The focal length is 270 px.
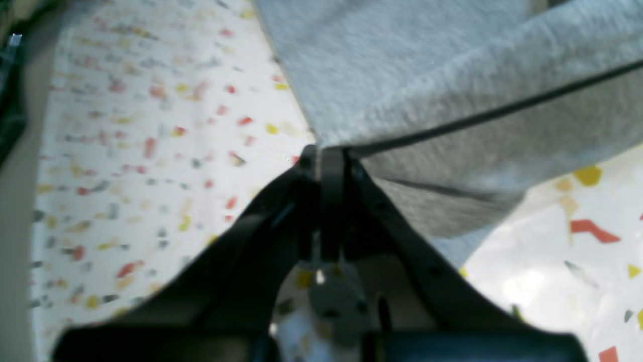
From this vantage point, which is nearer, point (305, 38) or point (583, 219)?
point (583, 219)

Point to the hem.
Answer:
[452,121]

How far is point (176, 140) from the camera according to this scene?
9.24 inches

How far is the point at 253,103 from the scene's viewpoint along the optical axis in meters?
0.214

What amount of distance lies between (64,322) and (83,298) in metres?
0.028

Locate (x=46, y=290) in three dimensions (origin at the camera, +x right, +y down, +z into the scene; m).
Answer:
(-0.257, 0.098, 0.245)

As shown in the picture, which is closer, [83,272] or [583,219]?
[583,219]

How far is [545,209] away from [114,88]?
15.51 inches

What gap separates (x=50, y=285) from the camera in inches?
9.61

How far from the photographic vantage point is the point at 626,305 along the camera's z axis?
0.362 ft

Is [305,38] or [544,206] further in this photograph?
[305,38]

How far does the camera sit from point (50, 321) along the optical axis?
0.756ft

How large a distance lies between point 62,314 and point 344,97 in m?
0.295

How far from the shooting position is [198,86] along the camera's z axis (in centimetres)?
24.4

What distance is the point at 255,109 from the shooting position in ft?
0.693

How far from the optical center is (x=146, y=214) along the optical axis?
223mm

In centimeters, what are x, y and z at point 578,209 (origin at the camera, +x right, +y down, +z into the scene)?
(11.6, 1.2, 12.4)

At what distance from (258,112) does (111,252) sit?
0.557ft
